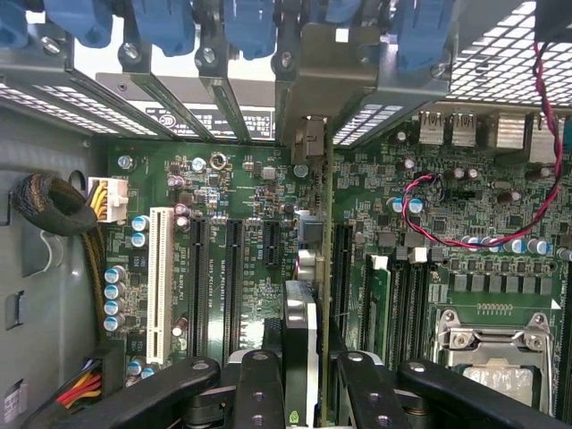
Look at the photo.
further back: the spot at 172,322 or the spot at 382,66 = spot at 172,322
depth at the spot at 373,322 (mm) = 198
closer one (the spot at 403,319, the spot at 283,112) = spot at 283,112
lens-to-spot at 389,181 distance (mm) = 206
distance camera to the spot at 451,281 (mm) = 208
